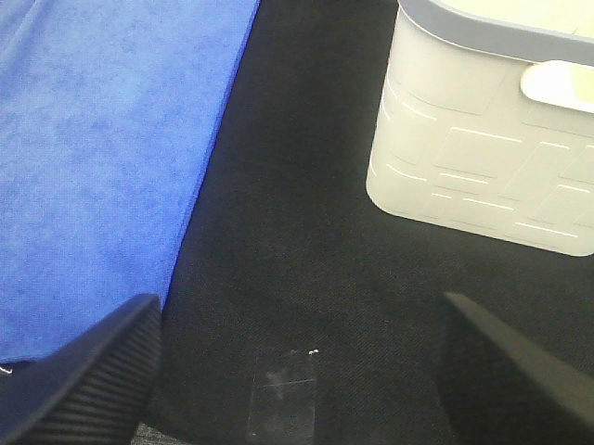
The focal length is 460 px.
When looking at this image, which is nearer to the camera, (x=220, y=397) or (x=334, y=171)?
(x=220, y=397)

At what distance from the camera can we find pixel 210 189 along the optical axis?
0.34 metres

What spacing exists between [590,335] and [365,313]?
141 mm

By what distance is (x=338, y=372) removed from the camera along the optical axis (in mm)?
272

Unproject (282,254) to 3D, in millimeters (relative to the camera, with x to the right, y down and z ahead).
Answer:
(-10, 33, 315)

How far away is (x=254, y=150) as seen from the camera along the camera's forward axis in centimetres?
36.6

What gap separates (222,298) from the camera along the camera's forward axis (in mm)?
294

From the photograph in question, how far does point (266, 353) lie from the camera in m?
0.28

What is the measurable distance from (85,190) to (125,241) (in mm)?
52

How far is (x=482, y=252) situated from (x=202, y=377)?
0.20 metres

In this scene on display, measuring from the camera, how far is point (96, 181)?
13.07 inches

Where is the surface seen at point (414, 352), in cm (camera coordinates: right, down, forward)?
(7.1, 8.8, 28.1)

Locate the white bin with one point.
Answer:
(483, 140)

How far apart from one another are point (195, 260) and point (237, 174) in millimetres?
77

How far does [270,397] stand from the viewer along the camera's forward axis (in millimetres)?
262

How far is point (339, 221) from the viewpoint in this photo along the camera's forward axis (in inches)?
13.09
